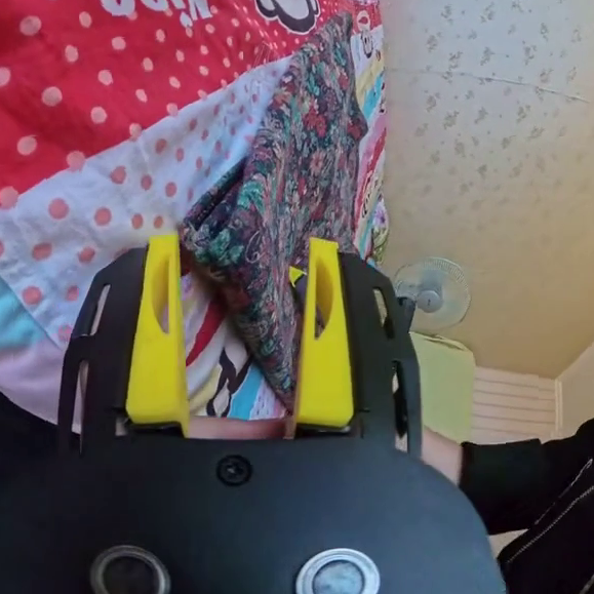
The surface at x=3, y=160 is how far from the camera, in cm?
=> Approximately 5.7 centimetres.
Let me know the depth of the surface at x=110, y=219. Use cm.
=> Approximately 10.9 centimetres.
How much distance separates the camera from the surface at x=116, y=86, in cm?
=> Approximately 8.6 centimetres.
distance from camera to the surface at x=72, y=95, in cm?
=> Approximately 6.9 centimetres.
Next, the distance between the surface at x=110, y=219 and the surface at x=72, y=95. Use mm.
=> Approximately 57 millimetres.
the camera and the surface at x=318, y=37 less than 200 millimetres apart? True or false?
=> False.
